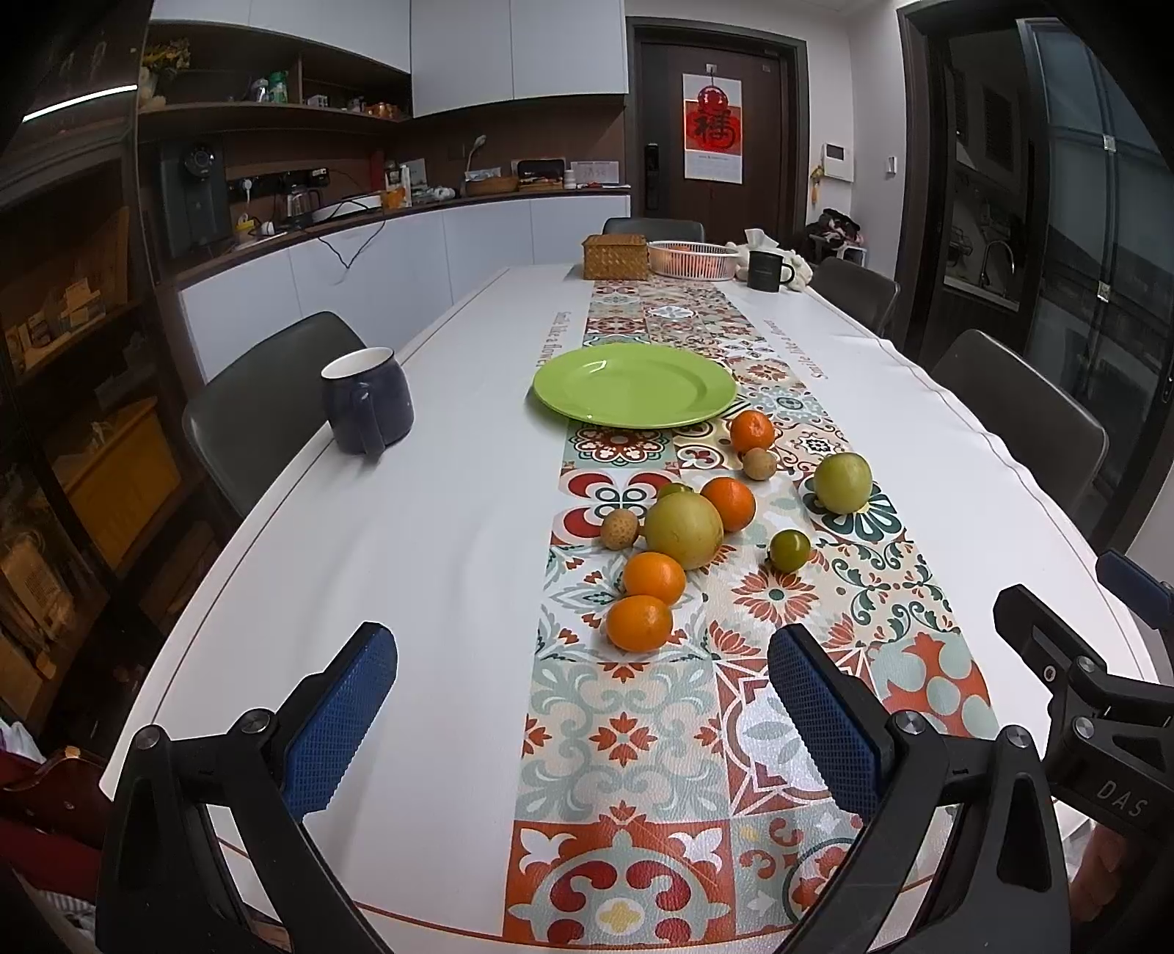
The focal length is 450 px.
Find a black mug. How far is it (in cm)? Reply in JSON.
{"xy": [365, 385], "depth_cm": 37.3}
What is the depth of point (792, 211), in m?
1.917
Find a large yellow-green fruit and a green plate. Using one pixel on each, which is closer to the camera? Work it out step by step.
Large yellow-green fruit: at (682, 525), depth ≈ 26.3 cm
Green plate: at (637, 385), depth ≈ 49.7 cm
Compare the depths: 26.3 < 49.7
Closer: large yellow-green fruit
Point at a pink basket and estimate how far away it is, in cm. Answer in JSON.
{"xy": [679, 260], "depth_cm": 100.8}
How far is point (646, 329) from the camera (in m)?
0.683
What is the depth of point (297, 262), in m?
0.915
